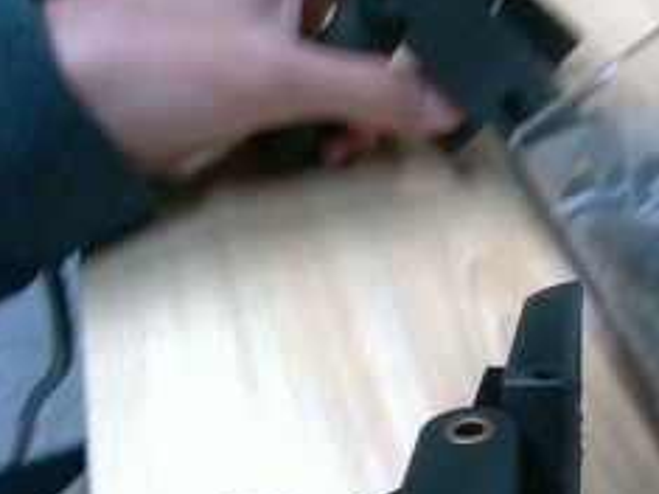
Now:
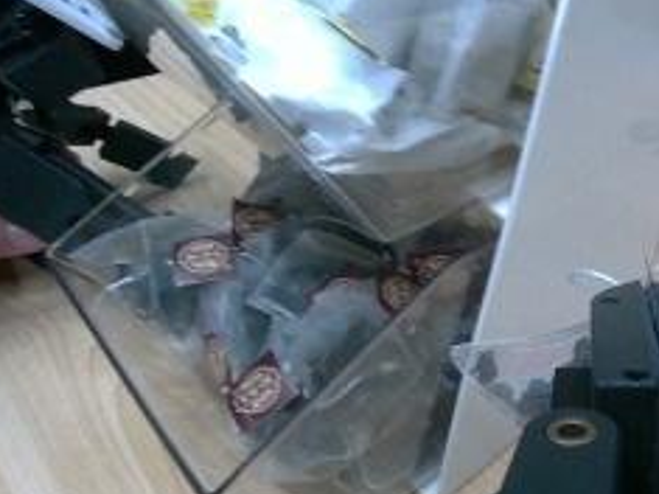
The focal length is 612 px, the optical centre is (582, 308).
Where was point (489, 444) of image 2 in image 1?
out of view
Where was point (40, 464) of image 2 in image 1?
[424, 403]
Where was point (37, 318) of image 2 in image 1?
[421, 209]
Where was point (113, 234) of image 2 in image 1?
[586, 132]
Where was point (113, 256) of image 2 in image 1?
[579, 161]
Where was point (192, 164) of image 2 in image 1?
moved
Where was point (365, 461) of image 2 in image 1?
out of view
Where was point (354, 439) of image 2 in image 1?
out of view
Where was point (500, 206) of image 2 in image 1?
out of view
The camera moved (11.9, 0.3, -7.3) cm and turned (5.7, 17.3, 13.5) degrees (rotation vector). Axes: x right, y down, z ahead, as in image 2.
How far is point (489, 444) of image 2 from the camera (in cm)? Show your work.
Same point in image 1: out of view, so can't triangulate
Depth by eye: about 25.0 cm
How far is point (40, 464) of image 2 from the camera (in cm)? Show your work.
Same point in image 1: (424, 403)
Lens distortion: small
With the camera's turn undone = (424, 403) rotated by (-5.7, -17.3, -13.5) degrees = (238, 548)
Shift in x = 238 - 40 = 198 px
Pixels from centre = 238 - 582 = -344 px
Depth = (focal length * move right - pixels from centre * move ahead) / shift = (612 * 11.9 - (-344) * (-7.3)) / 198 = (7282.8 - 2511.2) / 198 = 4771.6 / 198 = 24.1 cm
